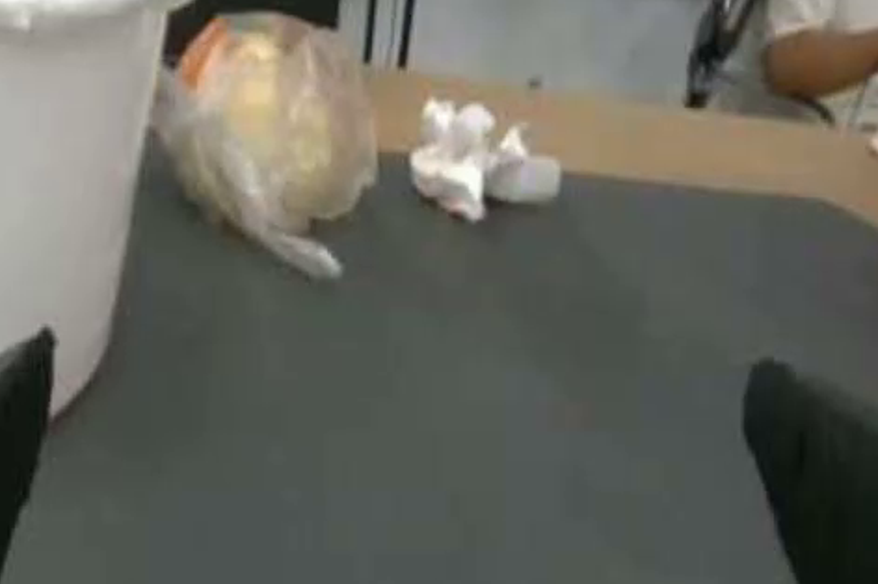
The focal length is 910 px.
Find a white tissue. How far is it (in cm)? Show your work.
Pixel: (454, 166)
Opposite edges: (423, 133), (541, 203)
Size in pixels = sqrt((541 - 423)^2 + (203 - 133)^2) = 137 px
True size: about 7.3 cm
Distance from the camera = focal length * true size / size in pixels = 910 * 7.3 / 137 = 48.5 cm
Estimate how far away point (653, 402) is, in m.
0.321
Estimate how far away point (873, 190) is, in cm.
68.7
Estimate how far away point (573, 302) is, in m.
0.387
